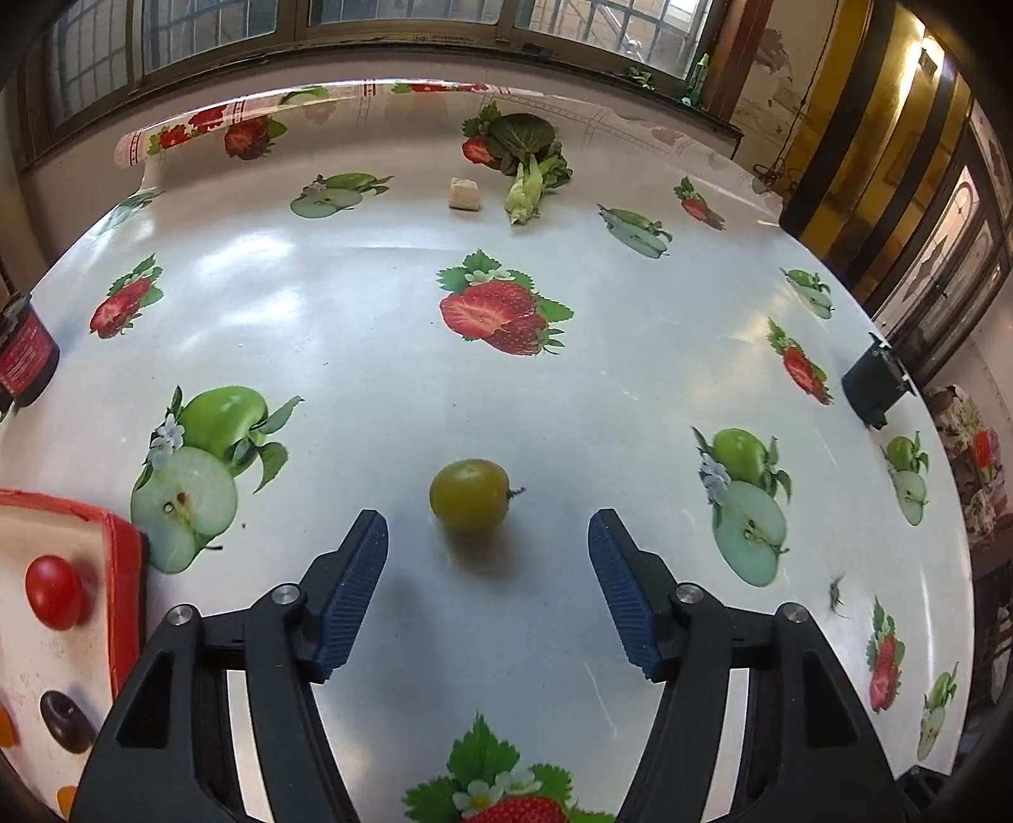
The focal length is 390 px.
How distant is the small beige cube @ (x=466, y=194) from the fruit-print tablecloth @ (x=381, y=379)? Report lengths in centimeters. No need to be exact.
About 18 centimeters.
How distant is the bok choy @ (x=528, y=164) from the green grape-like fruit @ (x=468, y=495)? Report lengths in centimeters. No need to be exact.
About 30 centimeters.
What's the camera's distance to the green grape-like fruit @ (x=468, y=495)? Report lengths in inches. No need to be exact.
About 5 inches.
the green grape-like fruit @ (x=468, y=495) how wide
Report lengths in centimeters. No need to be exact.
About 3 centimeters.
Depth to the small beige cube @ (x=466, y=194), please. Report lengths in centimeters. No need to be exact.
About 26 centimeters.
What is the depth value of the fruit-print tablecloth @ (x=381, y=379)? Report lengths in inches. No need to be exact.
About 7 inches.
